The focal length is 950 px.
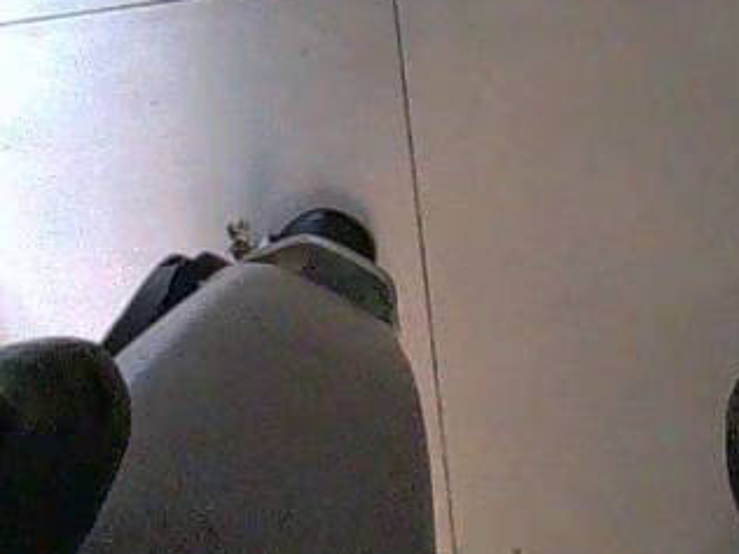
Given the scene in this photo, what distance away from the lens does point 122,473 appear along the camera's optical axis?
108mm

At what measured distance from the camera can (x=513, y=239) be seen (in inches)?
23.54

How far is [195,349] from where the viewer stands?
152 mm

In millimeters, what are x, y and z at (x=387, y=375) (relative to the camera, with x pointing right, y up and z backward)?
(4, -20, -194)

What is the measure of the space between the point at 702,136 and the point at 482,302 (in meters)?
0.166

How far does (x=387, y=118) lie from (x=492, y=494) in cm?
25.8

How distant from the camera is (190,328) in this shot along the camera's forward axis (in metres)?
0.161

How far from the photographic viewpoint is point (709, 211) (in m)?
0.593

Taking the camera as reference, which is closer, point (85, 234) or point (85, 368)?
point (85, 368)

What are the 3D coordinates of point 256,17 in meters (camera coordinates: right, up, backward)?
(-0.068, 0.155, -0.572)

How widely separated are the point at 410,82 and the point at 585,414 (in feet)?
0.793

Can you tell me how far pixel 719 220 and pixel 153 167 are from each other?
0.353 meters

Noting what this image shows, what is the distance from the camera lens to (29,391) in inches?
3.13

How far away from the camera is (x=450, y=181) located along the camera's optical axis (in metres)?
0.591

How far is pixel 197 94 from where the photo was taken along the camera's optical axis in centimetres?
58.3

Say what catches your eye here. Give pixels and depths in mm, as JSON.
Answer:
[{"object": "tiled floor", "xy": [712, 111], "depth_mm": 580}]

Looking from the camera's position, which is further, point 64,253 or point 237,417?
point 64,253

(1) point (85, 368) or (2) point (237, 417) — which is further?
(2) point (237, 417)
